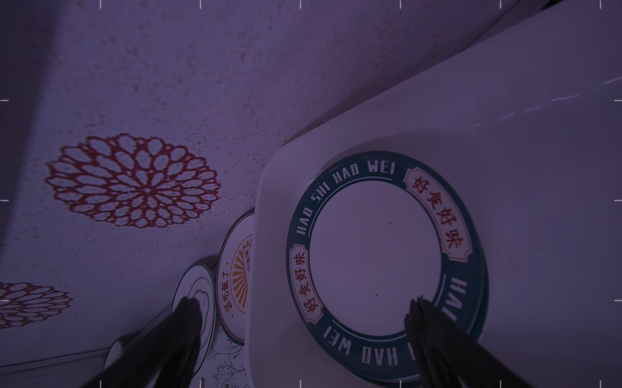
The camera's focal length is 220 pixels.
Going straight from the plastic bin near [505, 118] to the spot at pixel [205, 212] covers 37 centimeters.
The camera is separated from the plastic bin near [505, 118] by 18 centimeters.
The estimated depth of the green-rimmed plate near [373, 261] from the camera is 21 centimeters.
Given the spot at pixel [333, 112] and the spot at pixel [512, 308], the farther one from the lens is the spot at pixel [333, 112].
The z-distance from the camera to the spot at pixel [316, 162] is 26 centimeters.
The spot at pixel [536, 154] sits 16 centimeters from the camera.
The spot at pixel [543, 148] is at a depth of 16 centimeters.
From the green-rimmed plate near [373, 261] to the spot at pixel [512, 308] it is 10 centimeters.
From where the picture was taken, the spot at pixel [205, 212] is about 34 centimeters away.
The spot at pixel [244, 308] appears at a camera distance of 33 centimeters.
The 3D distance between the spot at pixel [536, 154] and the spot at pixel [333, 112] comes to 19 centimeters.
